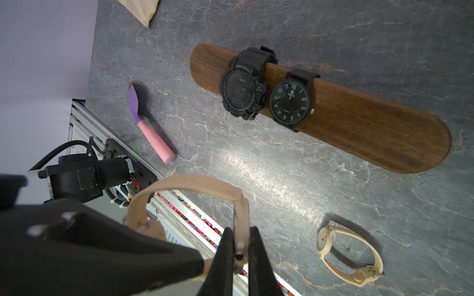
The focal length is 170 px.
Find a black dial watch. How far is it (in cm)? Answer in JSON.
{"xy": [242, 84], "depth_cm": 16.6}
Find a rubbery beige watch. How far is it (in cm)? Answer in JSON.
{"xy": [369, 272], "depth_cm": 21.2}
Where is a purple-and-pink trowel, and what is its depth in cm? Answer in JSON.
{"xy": [167, 154], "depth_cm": 33.1}
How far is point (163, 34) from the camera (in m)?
0.336
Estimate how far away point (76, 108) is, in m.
0.506
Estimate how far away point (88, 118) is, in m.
0.482
